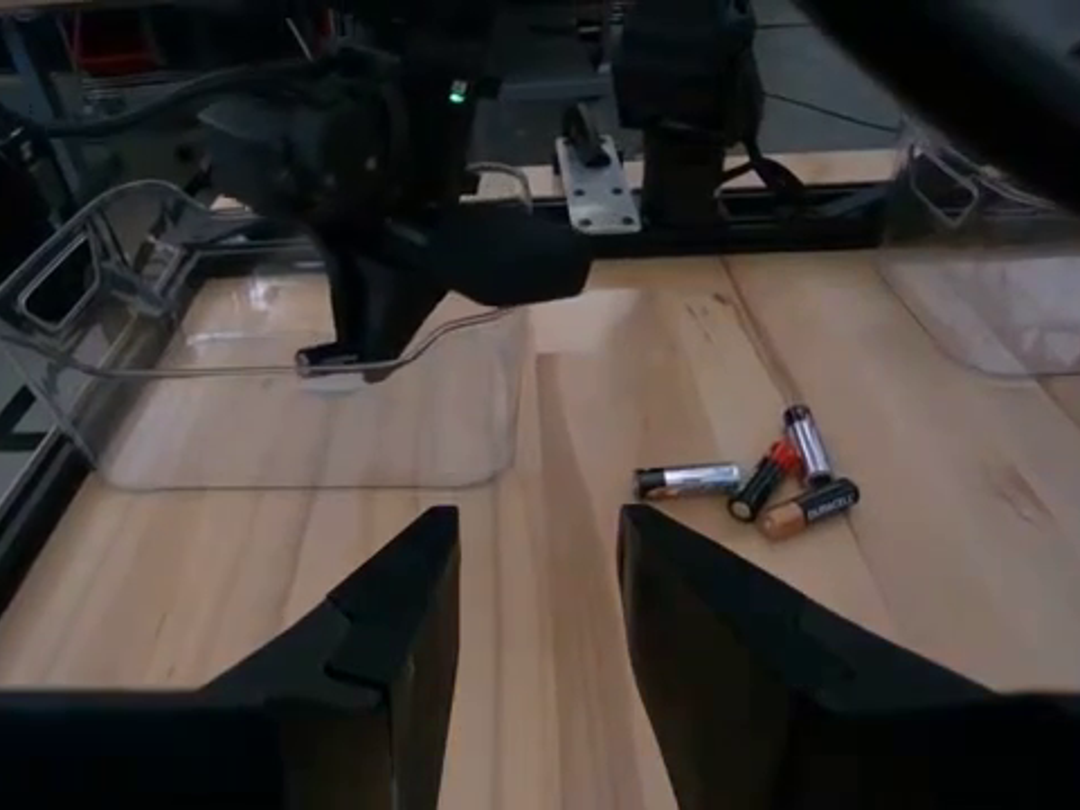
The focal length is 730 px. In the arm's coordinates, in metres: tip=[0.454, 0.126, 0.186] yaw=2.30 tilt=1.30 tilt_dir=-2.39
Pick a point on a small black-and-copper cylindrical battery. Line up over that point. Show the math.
Small black-and-copper cylindrical battery: pixel (833, 498)
Where the gripper would land: below the image
Offset right in the image ≈ 0.145 m
Offset up in the image ≈ 0.168 m
Image right, in the arm's axes = (cos(yaw), sin(yaw)) = (cos(2.30), sin(2.30)) = (-0.666, 0.746)
Image up, in the arm's axes = (-sin(yaw), cos(yaw)) = (-0.746, -0.666)
Move = offset right · image right + offset up · image up = 0.145 · (-0.666, 0.746) + 0.168 · (-0.746, -0.666) = (-0.222, -0.004) m
Target = tip + move = (0.454, 0.126) + (-0.222, -0.004) = (0.232, 0.122) m
Distance to move = √((-0.222)² + (-0.004)²) = 0.222 m
Lined up already (within 0.02 m)? 0.222 ≥ 0.02, so no
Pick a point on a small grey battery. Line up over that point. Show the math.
Small grey battery: pixel (698, 480)
Where the gripper would land: below the image
Offset right in the image ≈ 0.088 m
Offset up in the image ≈ 0.186 m
Image right, in the arm's axes = (cos(yaw), sin(yaw)) = (cos(2.30), sin(2.30)) = (-0.666, 0.746)
Image up, in the arm's axes = (-sin(yaw), cos(yaw)) = (-0.746, -0.666)
Move = offset right · image right + offset up · image up = 0.088 · (-0.666, 0.746) + 0.186 · (-0.746, -0.666) = (-0.197, -0.058) m
Target = tip + move = (0.454, 0.126) + (-0.197, -0.058) = (0.257, 0.068) m
Distance to move = √((-0.197)² + (-0.058)²) = 0.205 m
Lined up already (within 0.02 m)? 0.205 ≥ 0.02, so no
